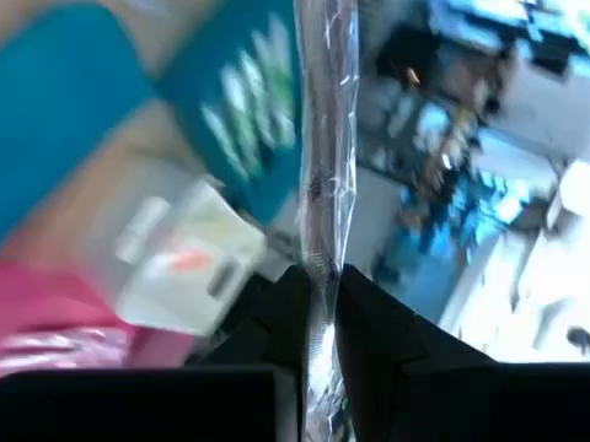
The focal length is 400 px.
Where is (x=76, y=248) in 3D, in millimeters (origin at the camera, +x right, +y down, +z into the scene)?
(-181, 23, 329)

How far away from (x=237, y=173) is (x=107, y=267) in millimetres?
223

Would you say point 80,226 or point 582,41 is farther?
point 582,41

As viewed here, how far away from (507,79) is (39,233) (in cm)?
359.1

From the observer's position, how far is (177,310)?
1.540ft

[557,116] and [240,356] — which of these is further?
[557,116]

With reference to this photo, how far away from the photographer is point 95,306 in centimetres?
39.4

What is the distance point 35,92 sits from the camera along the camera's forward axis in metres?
0.250

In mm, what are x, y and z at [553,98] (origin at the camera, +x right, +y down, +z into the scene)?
(1985, -938, 3072)

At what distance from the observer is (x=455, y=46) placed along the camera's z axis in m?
3.235

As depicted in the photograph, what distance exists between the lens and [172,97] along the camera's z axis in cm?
34.4

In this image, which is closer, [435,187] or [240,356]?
[240,356]

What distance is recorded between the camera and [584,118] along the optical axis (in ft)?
9.943

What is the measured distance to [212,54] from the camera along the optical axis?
0.326 meters

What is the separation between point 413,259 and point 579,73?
1.967 metres

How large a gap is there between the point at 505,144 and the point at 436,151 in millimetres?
536

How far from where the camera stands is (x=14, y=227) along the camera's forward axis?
28.0 centimetres

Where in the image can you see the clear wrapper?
[320,276]
